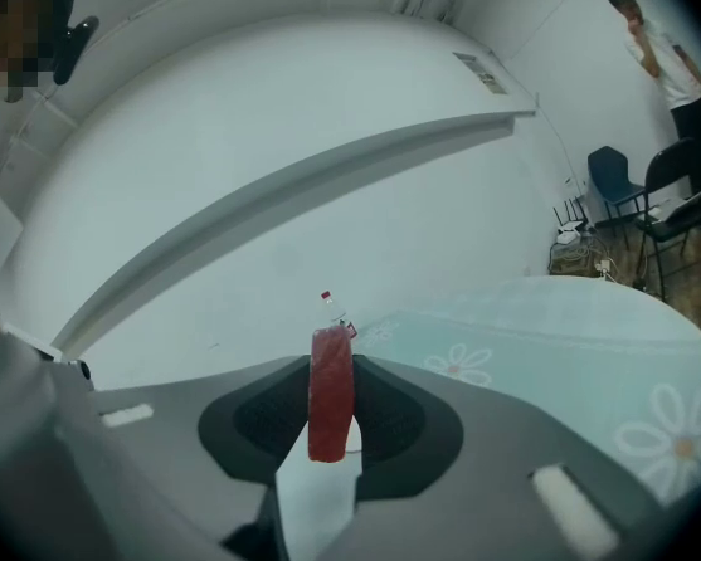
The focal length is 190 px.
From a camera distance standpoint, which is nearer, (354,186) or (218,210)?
(218,210)

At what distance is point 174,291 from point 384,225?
43.31 inches

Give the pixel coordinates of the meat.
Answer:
[331, 394]

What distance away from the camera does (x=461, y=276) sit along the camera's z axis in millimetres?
980

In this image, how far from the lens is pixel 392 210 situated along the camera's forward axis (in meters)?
0.923

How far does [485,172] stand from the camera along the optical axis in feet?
3.498

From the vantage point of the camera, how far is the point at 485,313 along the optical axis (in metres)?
0.449

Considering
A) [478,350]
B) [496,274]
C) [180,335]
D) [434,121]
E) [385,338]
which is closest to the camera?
[478,350]

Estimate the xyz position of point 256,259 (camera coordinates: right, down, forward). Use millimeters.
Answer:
(-429, -92, 801)

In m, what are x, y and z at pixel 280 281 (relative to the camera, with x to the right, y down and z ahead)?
(-0.315, 0.005, 0.816)

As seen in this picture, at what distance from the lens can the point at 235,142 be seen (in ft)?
2.068

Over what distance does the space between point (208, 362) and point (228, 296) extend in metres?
0.351

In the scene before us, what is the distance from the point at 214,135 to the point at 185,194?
0.317 m

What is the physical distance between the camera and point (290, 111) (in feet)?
2.219

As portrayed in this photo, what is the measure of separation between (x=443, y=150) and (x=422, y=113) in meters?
0.300

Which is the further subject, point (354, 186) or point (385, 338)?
point (354, 186)

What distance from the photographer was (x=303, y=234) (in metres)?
0.842

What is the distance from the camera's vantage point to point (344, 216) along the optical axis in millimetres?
879
